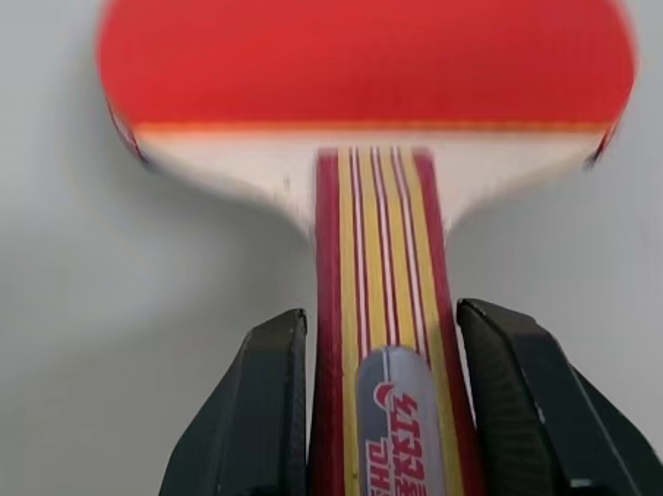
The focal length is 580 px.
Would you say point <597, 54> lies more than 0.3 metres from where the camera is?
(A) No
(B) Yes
A
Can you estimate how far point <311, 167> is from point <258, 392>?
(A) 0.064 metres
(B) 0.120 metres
A
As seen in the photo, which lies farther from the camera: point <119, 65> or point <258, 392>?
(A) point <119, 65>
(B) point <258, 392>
A
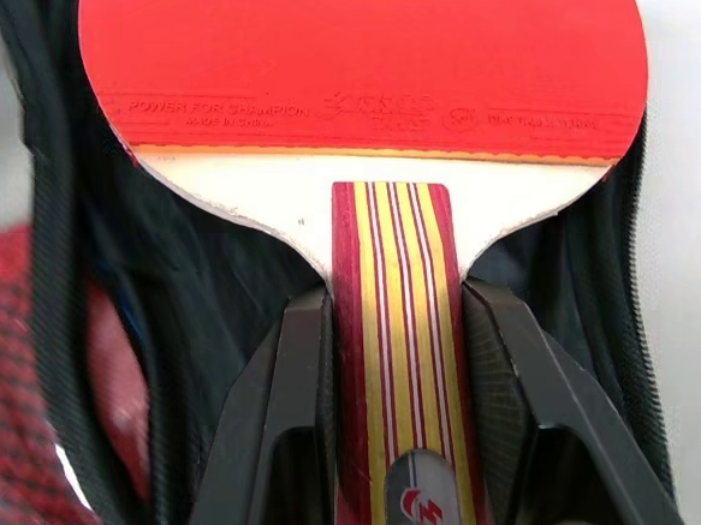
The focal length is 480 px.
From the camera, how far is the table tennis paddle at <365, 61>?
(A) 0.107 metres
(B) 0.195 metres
A
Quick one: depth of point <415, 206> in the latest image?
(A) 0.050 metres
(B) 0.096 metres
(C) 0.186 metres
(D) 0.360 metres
B
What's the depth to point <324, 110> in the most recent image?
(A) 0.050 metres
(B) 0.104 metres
B
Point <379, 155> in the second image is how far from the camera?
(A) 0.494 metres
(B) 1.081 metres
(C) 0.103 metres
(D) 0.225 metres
C
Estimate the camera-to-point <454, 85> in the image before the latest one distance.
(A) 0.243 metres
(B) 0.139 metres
B
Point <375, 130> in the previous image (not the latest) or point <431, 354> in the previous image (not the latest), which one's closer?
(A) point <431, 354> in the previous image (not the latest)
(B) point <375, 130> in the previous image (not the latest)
A
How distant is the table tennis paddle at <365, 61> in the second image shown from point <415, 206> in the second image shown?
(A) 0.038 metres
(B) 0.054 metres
A
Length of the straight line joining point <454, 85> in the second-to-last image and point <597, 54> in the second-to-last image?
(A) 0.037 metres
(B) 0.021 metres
A
